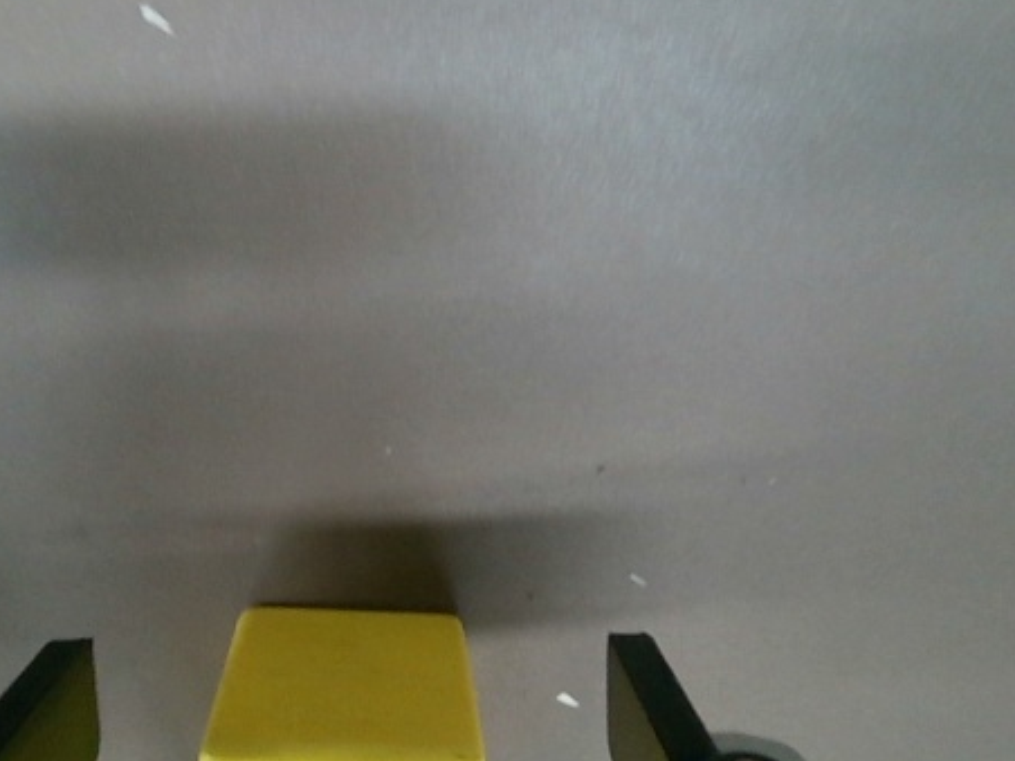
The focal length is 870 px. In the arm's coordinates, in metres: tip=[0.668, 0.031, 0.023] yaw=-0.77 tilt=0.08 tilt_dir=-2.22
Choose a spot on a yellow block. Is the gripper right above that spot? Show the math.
Yellow block: at (342, 739)
Going straight down, the gripper lands at: (357, 585)
Gap right in the picture ≈ -0.002 m
Gap up in the picture ≈ -0.008 m
Picture right, in the arm's axes = (cos(yaw), sin(yaw)) = (cos(-0.77), sin(-0.77)) = (0.718, -0.696)
Picture up, in the arm's axes = (-sin(yaw), cos(yaw)) = (0.696, 0.718)
Move = gap right * picture right + gap up * picture up = -0.002 * (0.718, -0.696) + (-0.008) * (0.696, 0.718) = (-0.007, -0.004) m
Target = tip + move = (0.668, 0.031) + (-0.007, -0.004) = (0.661, 0.027) m
Distance to move = sqrt((-0.007)^2 + (-0.004)^2) = 0.008 m
Lined up (within 0.02 m)? 0.008 < 0.02, so yes
